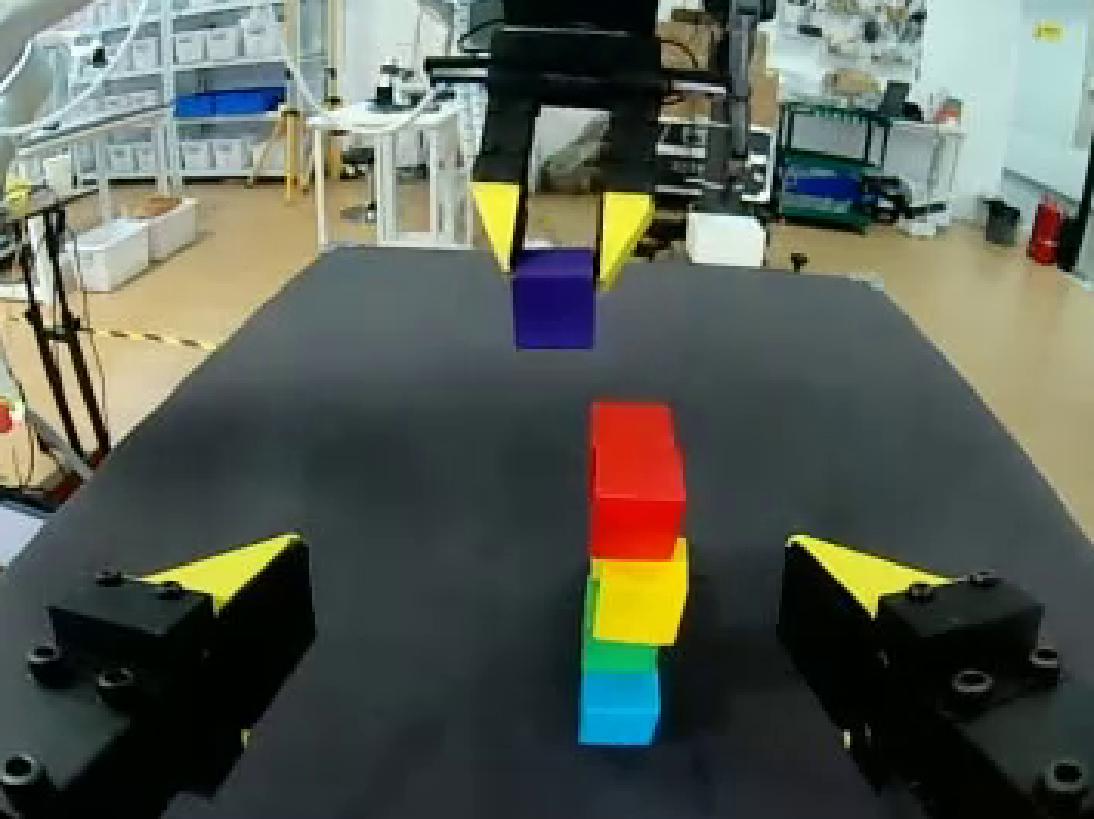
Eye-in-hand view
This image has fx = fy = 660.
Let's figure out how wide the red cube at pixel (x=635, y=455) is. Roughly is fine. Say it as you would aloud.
Three centimetres
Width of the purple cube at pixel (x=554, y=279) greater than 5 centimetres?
No
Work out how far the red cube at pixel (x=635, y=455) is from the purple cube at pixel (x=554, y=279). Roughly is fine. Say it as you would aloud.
Seven centimetres
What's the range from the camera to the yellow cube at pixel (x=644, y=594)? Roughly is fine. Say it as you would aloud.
Twenty-one centimetres
